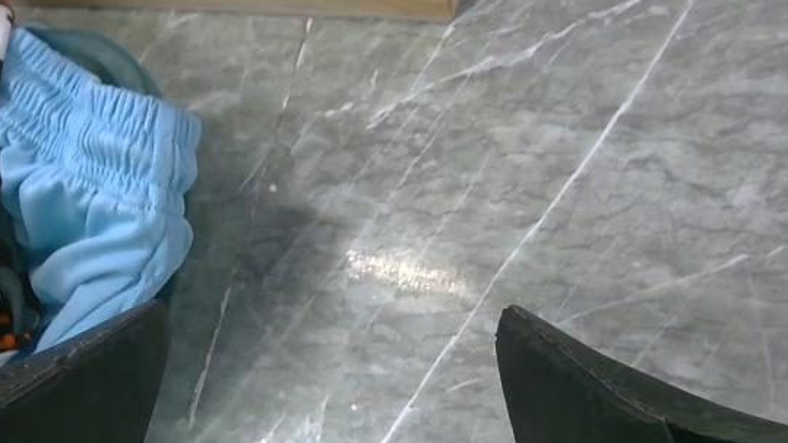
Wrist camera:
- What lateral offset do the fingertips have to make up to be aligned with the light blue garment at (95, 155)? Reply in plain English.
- The arm's lateral step to align the jaws with the light blue garment at (95, 155) is 10.5 cm to the left.
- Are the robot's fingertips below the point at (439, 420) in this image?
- No.
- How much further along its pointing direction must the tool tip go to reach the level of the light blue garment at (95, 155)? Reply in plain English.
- Measured along the approach axis, the fingertips are short of the light blue garment at (95, 155) by 10.6 cm.
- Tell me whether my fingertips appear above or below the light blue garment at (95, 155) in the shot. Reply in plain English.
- In the shot, the fingertips are below the light blue garment at (95, 155).
